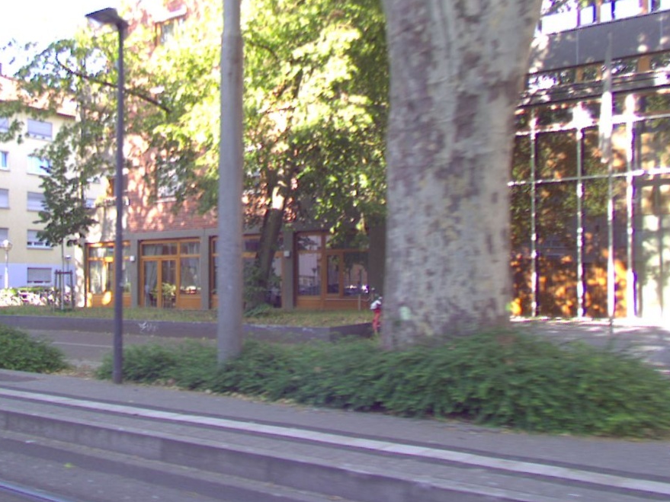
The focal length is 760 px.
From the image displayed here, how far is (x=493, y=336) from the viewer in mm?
7323

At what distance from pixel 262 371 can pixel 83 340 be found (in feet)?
40.4

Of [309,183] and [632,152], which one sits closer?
[309,183]

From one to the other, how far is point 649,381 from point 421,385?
6.18ft

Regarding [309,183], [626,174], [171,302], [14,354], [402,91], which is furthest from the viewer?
[171,302]

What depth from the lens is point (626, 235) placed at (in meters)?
25.7

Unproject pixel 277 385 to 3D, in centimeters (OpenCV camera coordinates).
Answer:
(-61, 137, 797)

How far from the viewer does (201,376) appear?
342 inches

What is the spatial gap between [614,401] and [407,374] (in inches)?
64.7

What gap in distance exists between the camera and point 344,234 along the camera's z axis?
90.3 feet

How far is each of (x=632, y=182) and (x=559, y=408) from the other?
20192mm

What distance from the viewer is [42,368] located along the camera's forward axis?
1174 centimetres

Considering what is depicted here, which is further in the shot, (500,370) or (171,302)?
(171,302)

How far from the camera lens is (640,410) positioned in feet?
22.4

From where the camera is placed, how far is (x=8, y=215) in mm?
51299

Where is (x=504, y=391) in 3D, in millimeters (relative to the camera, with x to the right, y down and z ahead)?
(1373, 1140, 6754)

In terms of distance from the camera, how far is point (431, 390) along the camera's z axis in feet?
22.9

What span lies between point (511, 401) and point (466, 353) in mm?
582

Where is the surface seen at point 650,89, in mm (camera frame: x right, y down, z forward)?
(9103, -4651, 25218)

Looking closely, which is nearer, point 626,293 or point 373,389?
point 373,389

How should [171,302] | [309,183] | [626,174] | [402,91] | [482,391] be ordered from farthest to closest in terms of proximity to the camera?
1. [171,302]
2. [626,174]
3. [309,183]
4. [402,91]
5. [482,391]

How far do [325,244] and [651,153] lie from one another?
1036 cm

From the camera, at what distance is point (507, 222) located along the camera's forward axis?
24.5ft
